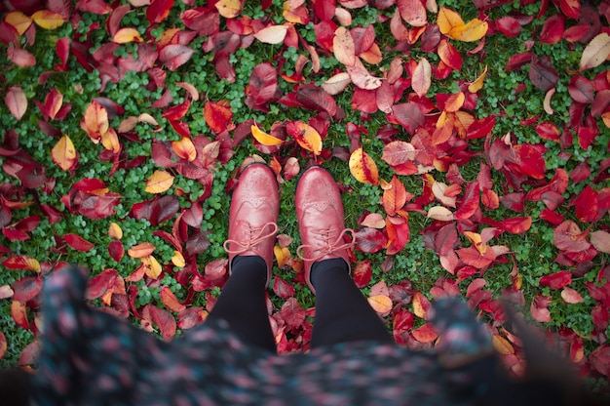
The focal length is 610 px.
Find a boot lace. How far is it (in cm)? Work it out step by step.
Position in the image: (326, 244)
Opposite edges: (296, 254), (354, 233)
Apparent span = √((354 - 296)² + (254 - 233)²) = 62 px
Physical span ≈ 12.2 cm
Depth = focal length · physical span / apparent span = 610 · 12.2 / 62 = 120.0 cm
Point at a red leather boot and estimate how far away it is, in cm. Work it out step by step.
Position in the image: (321, 221)
Opposite edges: (315, 293), (316, 166)
Apparent span = √((316 - 315)² + (293 - 166)²) = 127 px
Physical span ≈ 25.5 cm
Depth = focal length · physical span / apparent span = 610 · 25.5 / 127 = 122.5 cm
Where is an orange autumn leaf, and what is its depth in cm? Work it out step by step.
Position in the image: (459, 26)
Opposite edges: (437, 19), (484, 34)
Apparent span = √((484 - 437)² + (34 - 19)²) = 49 px
Physical span ≈ 9.7 cm
Depth = focal length · physical span / apparent span = 610 · 9.7 / 49 = 120.8 cm
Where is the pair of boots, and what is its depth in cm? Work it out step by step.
Position in the image: (308, 215)
Opposite edges: (230, 210), (353, 230)
Apparent span = √((353 - 230)² + (230 - 210)²) = 125 px
Physical span ≈ 25.0 cm
Depth = focal length · physical span / apparent span = 610 · 25.0 / 125 = 122.0 cm
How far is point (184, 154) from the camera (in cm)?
119.7
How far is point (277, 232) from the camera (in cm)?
126.0
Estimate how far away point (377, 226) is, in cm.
123.3
